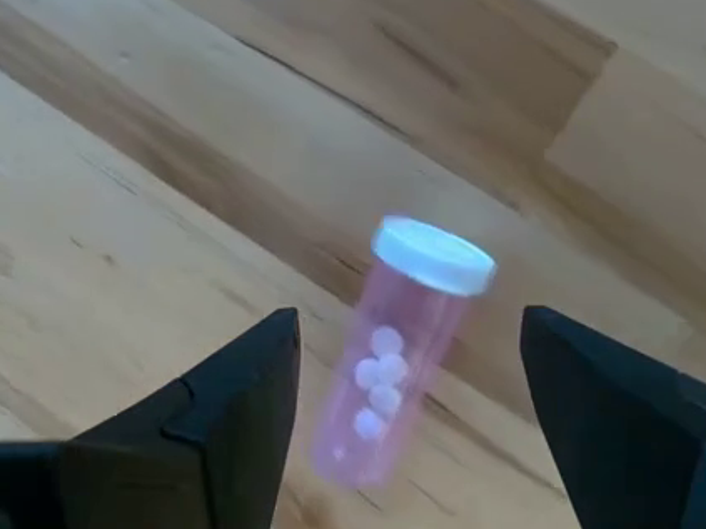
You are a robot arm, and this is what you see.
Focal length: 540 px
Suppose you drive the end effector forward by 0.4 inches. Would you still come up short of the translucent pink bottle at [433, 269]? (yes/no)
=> Yes
